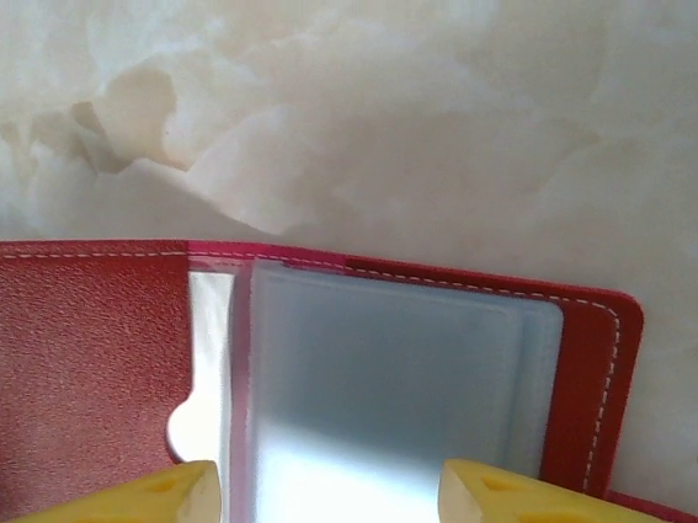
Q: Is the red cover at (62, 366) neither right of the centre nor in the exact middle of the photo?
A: Yes
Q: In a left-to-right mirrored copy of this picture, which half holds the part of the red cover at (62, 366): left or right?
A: Right
